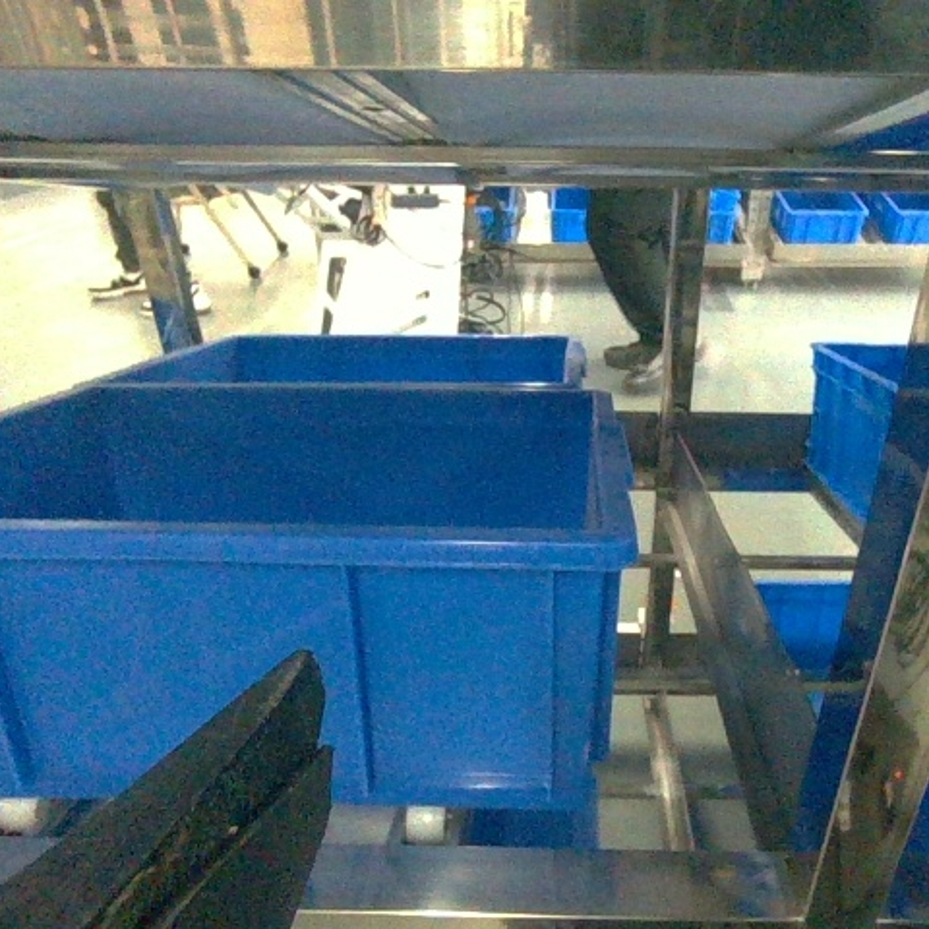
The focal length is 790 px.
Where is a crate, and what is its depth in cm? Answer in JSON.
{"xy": [488, 571], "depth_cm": 37.9}
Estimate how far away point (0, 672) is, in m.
0.41
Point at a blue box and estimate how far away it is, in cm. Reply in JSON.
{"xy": [246, 359], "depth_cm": 102.0}
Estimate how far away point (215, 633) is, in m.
0.40
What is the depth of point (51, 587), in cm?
38.8
